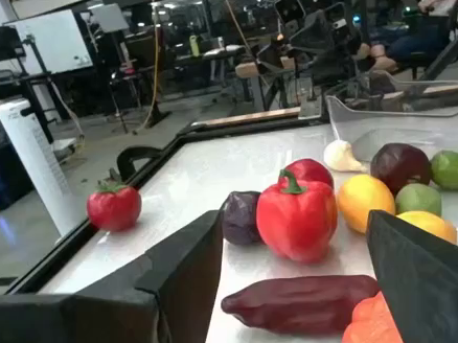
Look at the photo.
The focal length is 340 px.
What distance is the red-orange tomato at (370, 334) from the robot's fingertips? Roughly is fine.
Answer:
139 mm in a straight line.
What distance is the orange fruit at (433, 223) from the robot's fingertips? Roughly is fine.
Answer:
243 mm in a straight line.
